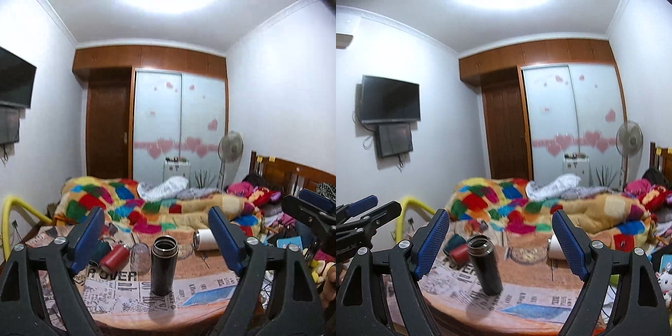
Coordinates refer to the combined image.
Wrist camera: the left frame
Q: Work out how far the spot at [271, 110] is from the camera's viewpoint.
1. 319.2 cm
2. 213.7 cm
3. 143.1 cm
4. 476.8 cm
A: 3. 143.1 cm
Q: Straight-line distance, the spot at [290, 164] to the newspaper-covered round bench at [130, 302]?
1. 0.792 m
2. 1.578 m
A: 2. 1.578 m
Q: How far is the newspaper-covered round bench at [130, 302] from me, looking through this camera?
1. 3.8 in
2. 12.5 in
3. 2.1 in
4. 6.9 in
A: 2. 12.5 in
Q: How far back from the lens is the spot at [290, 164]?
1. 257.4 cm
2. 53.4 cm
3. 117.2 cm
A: 3. 117.2 cm
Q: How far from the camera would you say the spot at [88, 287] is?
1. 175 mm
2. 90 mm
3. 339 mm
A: 3. 339 mm
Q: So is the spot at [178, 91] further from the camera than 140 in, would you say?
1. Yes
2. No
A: 2. No
